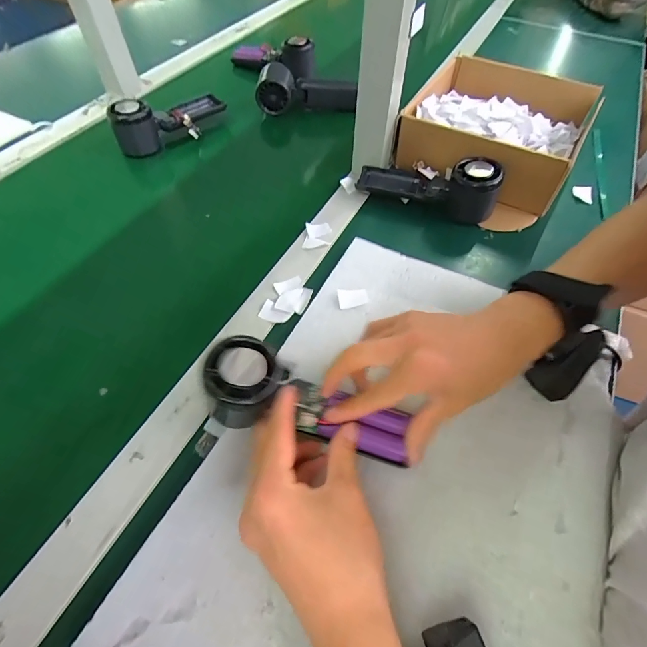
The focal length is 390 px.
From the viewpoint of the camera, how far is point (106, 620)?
233 mm

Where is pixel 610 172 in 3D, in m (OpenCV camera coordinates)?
(0.401, -0.211, 0.541)

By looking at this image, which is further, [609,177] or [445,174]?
[609,177]

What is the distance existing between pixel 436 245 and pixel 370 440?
0.849ft

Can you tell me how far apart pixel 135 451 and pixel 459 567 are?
248 mm

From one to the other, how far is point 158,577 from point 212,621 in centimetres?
4.4

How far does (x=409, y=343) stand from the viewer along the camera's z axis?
0.865ft

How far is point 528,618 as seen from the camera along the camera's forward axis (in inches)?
9.10

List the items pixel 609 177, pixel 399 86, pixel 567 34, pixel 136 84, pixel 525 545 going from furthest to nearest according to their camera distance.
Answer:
pixel 567 34 → pixel 136 84 → pixel 609 177 → pixel 399 86 → pixel 525 545

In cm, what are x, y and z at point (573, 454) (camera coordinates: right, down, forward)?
(18.8, 9.9, 29.0)

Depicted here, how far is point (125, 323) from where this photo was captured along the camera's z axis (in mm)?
485

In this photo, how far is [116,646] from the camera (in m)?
0.226

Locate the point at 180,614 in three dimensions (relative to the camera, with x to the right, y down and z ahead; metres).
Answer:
(-0.087, 0.177, 0.234)

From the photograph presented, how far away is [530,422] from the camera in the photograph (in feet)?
0.989

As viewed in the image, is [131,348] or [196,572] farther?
[131,348]

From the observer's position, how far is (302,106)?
0.603 m

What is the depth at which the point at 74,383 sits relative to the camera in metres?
0.441

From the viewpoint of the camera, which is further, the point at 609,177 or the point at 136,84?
the point at 136,84

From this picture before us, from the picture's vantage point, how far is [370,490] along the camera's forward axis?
277 mm

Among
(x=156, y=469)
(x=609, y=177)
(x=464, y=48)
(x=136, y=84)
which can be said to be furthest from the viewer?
(x=464, y=48)

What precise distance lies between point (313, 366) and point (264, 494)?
140 mm

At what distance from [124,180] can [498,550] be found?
0.638 metres

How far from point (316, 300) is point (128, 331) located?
26.3 centimetres
